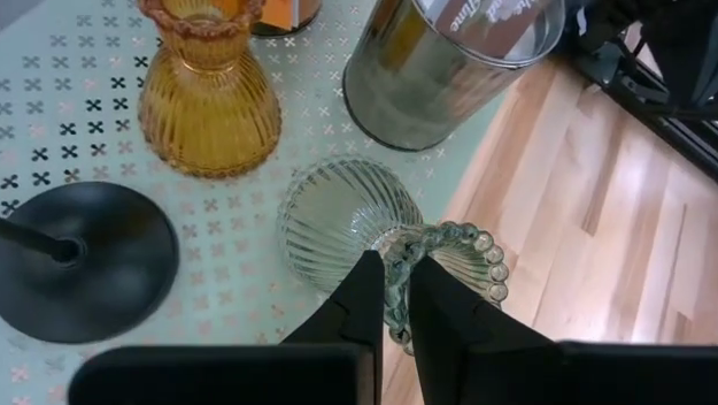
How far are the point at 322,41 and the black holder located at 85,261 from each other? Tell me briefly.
Approximately 16.9 cm.
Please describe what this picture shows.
A black gripper is positioned at a clear glass vessel, with an amber glass vessel, a silvery cylindrical container and a round black base on a pale green patterned surface beside light wooden flooring.
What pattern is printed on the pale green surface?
Rows of small cross-shaped marks
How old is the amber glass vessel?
The age of the amber glass vessel cannot be determined from the photo.
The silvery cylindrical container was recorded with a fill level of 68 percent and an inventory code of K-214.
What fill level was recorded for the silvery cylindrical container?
The recorded fill level is 68 percent.
